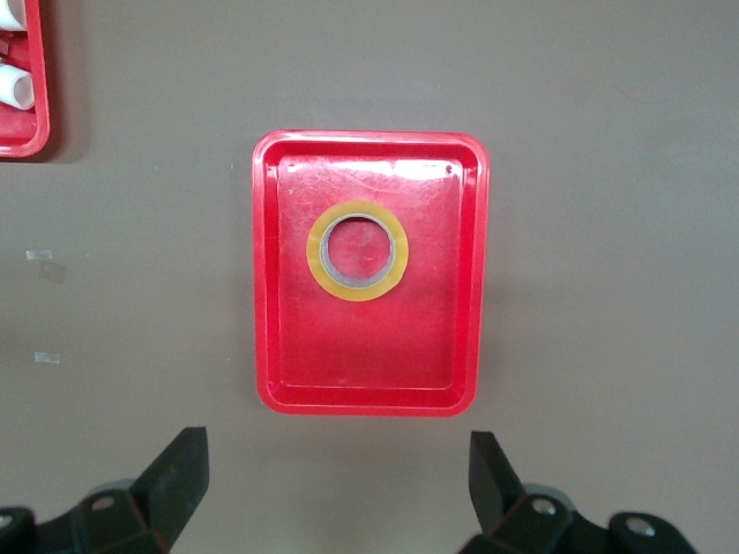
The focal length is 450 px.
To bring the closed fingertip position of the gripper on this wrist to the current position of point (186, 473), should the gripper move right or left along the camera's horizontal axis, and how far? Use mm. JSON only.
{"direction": "left", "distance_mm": 45}

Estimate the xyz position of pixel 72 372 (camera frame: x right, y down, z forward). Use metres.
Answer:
(-0.384, 0.120, 0.567)

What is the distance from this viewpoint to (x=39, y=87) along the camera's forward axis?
48.5cm

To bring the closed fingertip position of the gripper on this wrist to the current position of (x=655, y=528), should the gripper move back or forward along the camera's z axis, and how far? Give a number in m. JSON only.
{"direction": "back", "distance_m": 0.070}

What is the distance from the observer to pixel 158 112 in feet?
1.69

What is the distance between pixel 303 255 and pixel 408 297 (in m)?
0.14

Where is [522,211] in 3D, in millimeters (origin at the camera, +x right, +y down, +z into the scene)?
(179, -80, 531)

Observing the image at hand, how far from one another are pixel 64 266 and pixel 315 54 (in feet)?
1.30

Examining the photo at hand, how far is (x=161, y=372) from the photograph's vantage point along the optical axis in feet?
1.86

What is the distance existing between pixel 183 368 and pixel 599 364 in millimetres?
528

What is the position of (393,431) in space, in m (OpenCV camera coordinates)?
(0.027, 0.197, 0.577)

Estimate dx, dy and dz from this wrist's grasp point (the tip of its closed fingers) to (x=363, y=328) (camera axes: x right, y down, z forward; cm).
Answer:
(-0.1, 0.2, 39.1)

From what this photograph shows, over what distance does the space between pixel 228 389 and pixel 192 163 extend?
28.3 cm

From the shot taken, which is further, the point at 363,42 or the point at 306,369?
the point at 306,369

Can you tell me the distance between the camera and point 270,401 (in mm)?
539

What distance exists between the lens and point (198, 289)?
1.800 ft

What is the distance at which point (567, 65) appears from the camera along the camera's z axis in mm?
505

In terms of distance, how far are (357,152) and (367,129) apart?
1.19 inches

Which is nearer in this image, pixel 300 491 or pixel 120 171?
pixel 120 171

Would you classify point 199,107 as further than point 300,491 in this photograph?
No

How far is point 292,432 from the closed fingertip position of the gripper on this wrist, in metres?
0.45

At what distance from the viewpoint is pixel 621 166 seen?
522 mm

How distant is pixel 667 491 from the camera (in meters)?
0.59

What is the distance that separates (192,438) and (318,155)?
42.6cm

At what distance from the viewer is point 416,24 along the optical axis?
1.637ft
